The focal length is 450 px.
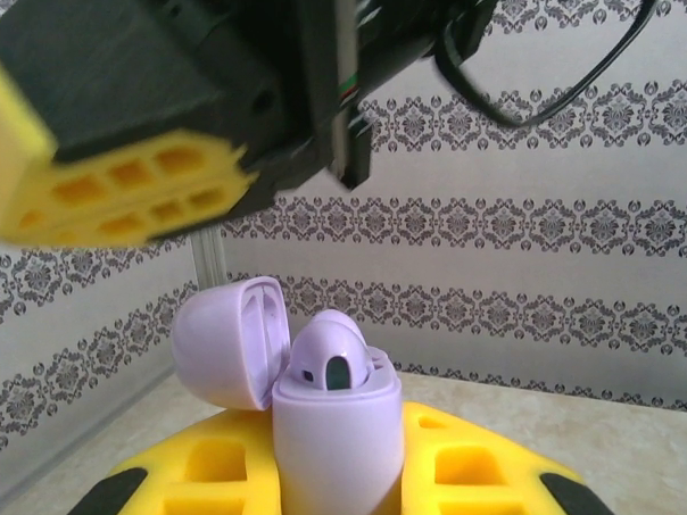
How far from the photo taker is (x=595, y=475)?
1.448 feet

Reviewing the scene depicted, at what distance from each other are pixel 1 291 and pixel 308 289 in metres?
0.408

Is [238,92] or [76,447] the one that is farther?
[76,447]

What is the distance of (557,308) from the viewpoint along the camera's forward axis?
0.605 m

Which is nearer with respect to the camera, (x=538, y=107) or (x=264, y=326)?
(x=264, y=326)

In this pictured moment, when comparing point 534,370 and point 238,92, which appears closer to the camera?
point 238,92

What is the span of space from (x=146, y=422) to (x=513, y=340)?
0.508 meters

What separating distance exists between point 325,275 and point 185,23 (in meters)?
0.624

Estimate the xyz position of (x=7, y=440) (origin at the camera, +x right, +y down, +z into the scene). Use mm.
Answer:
(-368, 200, 479)

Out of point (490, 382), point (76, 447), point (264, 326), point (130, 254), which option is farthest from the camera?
point (490, 382)

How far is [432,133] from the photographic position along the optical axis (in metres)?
0.592

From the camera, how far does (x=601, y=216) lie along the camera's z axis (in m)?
0.552

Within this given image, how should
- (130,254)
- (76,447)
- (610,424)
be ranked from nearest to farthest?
(610,424)
(76,447)
(130,254)

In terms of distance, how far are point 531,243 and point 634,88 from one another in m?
0.209

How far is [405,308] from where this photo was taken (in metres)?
0.684

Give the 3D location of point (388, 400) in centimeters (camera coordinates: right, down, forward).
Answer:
(0.6, 2.0, 6.3)

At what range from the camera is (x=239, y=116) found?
95 millimetres

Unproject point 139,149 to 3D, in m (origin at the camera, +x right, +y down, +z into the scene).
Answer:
(-0.042, -0.022, 0.091)

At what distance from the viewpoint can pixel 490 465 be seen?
66mm

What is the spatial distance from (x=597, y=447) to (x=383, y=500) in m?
0.524

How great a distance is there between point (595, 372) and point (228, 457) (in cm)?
66.7

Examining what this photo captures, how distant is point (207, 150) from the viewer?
9.9cm

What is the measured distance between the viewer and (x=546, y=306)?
60.9cm
